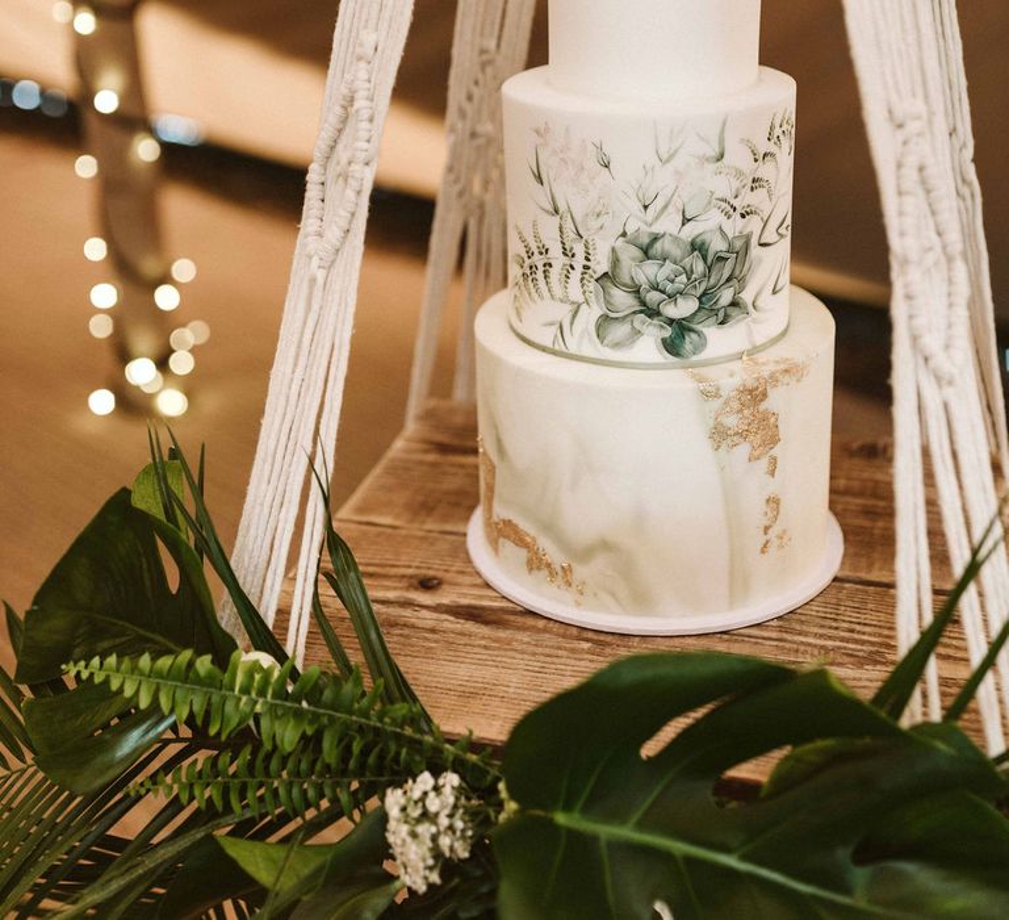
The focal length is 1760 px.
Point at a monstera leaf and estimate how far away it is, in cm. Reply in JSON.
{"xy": [118, 597], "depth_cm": 114.7}
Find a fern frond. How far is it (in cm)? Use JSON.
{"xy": [288, 711], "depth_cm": 105.8}
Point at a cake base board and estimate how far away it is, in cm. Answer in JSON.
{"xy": [650, 624], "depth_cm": 125.9}
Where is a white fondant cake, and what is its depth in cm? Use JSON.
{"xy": [658, 475], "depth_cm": 121.5}
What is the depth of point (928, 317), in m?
1.038
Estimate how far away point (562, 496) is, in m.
1.249
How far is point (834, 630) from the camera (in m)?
1.263
